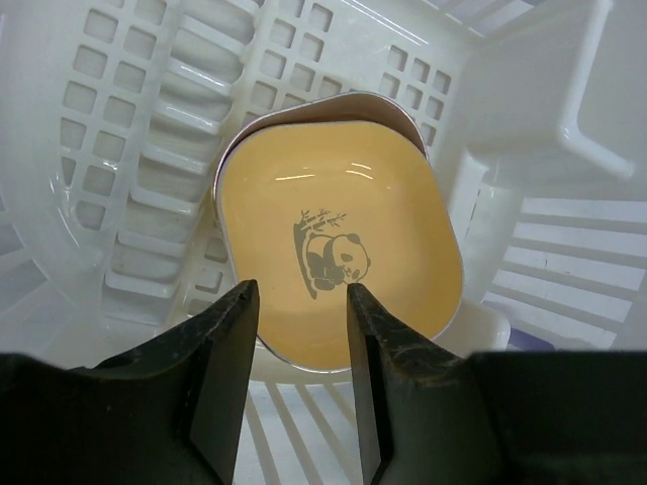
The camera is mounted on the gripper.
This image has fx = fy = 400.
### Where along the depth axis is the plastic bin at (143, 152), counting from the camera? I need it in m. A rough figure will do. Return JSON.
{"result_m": 0.25}

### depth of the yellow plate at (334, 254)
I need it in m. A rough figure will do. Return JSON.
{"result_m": 0.21}

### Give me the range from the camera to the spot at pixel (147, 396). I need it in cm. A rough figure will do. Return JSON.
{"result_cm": 5}

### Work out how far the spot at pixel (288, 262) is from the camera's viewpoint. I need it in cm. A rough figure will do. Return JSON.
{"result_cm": 21}

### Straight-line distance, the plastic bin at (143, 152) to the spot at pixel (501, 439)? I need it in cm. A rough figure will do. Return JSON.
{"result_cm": 26}

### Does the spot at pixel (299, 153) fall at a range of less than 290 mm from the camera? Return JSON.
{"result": true}

